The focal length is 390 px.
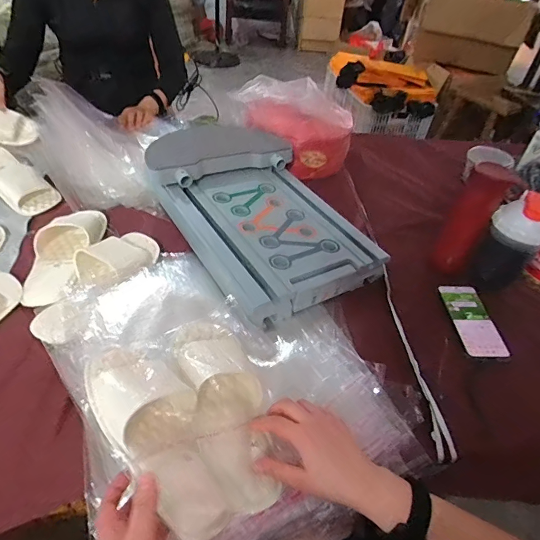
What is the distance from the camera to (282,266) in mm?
674

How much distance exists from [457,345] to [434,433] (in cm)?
18.3

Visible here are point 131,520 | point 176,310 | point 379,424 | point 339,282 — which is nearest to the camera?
point 131,520

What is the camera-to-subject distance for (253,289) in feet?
2.036

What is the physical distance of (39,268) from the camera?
2.290 ft

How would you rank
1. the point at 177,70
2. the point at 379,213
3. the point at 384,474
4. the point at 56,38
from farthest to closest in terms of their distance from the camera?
the point at 177,70, the point at 56,38, the point at 379,213, the point at 384,474

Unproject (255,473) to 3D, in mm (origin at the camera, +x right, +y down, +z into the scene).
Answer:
(-17, 238, 460)

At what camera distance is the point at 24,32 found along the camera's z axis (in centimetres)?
119.8

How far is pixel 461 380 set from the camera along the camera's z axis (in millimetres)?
611

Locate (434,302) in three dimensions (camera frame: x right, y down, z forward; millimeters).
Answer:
(305, 61, 730)

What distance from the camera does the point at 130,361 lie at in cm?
47.6

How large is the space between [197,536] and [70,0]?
55.87 inches

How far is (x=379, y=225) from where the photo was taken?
1.089 meters

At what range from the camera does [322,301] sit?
693mm

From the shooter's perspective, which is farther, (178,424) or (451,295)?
(451,295)

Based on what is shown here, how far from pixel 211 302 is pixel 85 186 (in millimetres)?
444

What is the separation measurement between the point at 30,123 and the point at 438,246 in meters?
1.083

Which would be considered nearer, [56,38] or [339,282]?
[339,282]

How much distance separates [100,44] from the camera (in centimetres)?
125.8

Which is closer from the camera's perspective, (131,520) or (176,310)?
(131,520)

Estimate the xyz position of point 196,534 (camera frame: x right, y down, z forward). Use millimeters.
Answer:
(-69, 248, 368)

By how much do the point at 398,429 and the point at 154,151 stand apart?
2.118ft

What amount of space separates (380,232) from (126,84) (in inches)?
39.23
